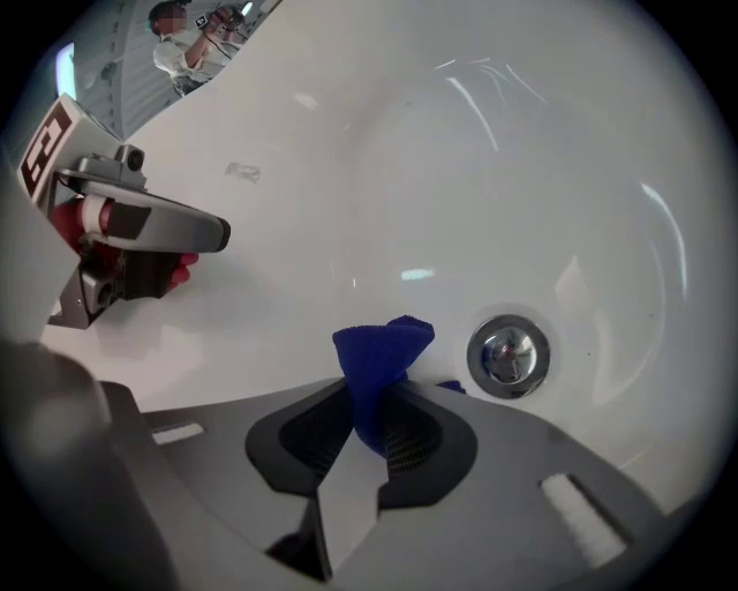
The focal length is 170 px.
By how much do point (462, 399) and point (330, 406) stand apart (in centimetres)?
6.3

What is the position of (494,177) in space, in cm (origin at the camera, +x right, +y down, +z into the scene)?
(13.9, -13.0, 15.0)

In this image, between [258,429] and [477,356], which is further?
[477,356]

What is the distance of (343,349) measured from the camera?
0.325 feet

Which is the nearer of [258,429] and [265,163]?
[258,429]

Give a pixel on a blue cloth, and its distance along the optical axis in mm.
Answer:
[379, 358], 93 mm

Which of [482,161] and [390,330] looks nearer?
[390,330]

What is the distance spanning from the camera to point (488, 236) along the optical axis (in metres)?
0.150

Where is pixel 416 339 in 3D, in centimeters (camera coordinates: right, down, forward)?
(2.8, 2.8, 9.9)

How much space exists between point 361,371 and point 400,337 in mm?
29

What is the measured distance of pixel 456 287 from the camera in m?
0.165

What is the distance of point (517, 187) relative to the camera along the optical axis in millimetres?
131

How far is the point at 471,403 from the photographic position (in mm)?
63

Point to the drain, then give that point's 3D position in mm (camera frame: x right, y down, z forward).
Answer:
(507, 356), at (116, 53, 119)

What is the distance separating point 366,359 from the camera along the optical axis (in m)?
0.093

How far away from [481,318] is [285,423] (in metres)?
0.163

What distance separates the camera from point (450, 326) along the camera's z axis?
0.161m

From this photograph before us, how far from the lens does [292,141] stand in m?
0.296

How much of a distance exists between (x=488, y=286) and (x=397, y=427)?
138 millimetres
